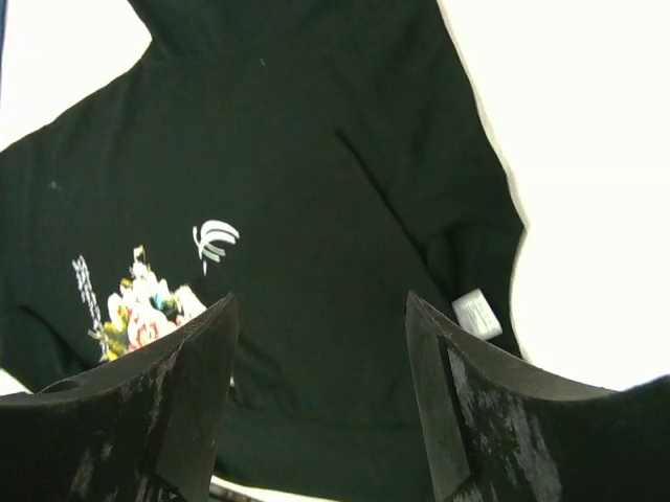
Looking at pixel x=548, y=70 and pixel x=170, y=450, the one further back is pixel x=548, y=70.
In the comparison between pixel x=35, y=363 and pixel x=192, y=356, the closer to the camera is pixel x=192, y=356.
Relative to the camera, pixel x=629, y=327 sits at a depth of 8.6 inches.
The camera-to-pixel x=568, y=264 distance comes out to 9.0 inches.
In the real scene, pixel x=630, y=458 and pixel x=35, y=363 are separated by 26.6 inches, point to point.
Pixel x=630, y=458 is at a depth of 1.6 inches.
